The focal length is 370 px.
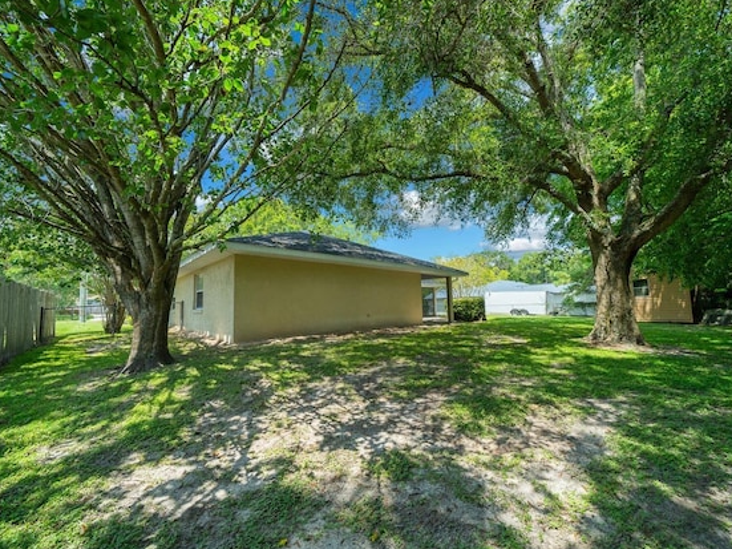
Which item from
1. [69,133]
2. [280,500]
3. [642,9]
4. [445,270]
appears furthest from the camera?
[445,270]

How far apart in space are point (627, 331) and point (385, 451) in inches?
310

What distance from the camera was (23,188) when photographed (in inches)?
278

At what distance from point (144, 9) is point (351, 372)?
5.42 metres

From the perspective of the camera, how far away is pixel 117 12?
93.4 inches

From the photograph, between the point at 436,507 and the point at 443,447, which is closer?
the point at 436,507

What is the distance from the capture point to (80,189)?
6953 mm

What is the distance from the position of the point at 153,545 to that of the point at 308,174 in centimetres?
655

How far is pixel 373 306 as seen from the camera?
14.2 m

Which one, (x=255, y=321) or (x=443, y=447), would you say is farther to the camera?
(x=255, y=321)

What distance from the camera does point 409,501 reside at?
8.83 feet

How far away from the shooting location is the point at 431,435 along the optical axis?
3768 mm

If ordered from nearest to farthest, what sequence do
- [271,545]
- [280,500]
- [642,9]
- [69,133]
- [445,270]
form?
[271,545] < [280,500] < [69,133] < [642,9] < [445,270]

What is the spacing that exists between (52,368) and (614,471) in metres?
9.58

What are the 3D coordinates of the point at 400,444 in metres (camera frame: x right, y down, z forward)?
(0.34, 1.66, 3.60)

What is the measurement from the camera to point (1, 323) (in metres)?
7.88

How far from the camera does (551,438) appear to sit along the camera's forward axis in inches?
142

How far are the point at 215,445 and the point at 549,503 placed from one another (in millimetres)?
3025

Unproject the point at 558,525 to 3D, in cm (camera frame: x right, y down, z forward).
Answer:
(126, 163, 236)

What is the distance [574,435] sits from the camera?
3655mm

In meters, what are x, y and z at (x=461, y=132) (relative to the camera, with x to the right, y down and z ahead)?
(2.26, -3.33, 8.58)

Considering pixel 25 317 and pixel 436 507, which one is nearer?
pixel 436 507

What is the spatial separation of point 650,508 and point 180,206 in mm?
7836
